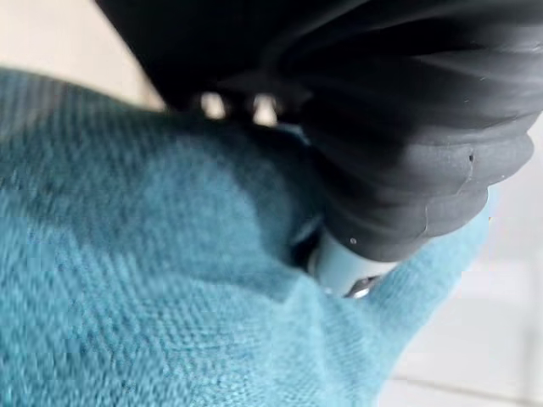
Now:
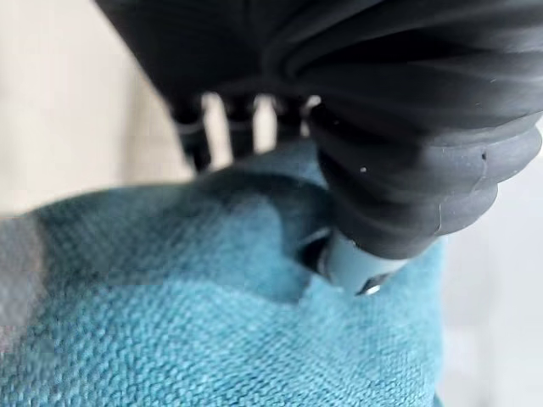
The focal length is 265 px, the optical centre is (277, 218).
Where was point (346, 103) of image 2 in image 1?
on the gripper
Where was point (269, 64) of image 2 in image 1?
on the gripper
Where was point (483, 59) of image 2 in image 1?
on the gripper
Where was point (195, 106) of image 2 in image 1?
on the gripper
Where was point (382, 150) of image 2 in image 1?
on the gripper
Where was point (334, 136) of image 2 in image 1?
on the gripper
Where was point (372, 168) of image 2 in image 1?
on the gripper
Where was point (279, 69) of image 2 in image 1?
on the gripper
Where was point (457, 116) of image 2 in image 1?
on the gripper
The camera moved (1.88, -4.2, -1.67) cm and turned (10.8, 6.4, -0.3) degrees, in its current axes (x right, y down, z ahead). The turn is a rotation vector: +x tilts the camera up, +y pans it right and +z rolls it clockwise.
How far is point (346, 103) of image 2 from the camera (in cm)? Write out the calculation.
In image 1: it moves with the camera, so can't triangulate
Depth by eye ≈ 6.7 cm
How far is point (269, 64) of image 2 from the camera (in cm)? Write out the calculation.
In image 1: it moves with the camera, so can't triangulate
Depth by eye ≈ 7.4 cm
